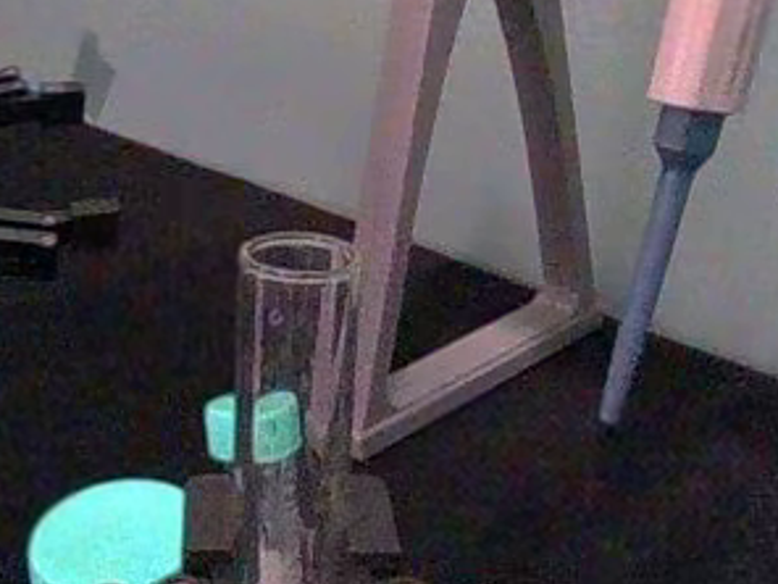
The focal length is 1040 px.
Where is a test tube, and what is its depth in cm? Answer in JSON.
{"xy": [293, 377], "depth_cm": 13.4}
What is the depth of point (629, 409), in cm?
43.8
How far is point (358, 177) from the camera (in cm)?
65.1
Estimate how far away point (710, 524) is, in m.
0.36
